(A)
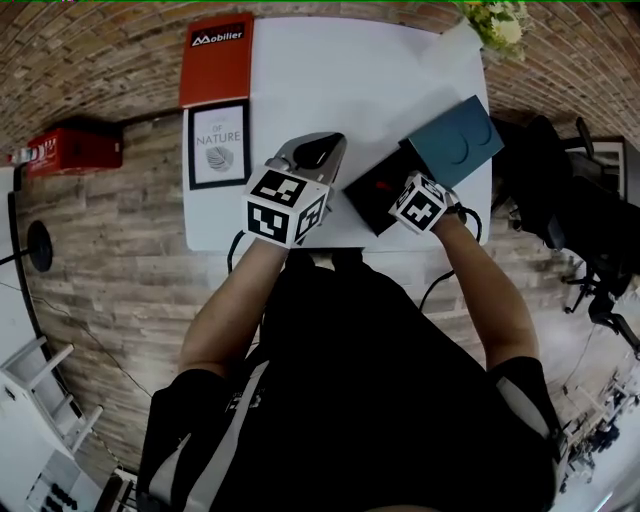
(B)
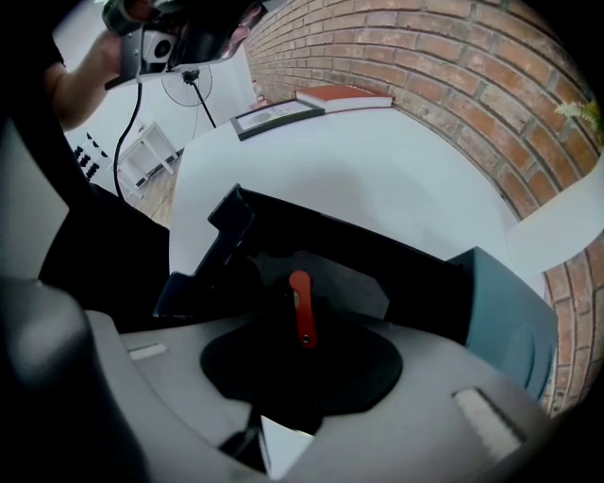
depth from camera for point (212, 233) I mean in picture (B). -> ~157 mm
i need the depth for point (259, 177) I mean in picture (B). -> ~190 mm
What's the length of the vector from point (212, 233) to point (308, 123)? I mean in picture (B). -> ~287 mm
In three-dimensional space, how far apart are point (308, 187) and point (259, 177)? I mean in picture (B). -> ~75 mm
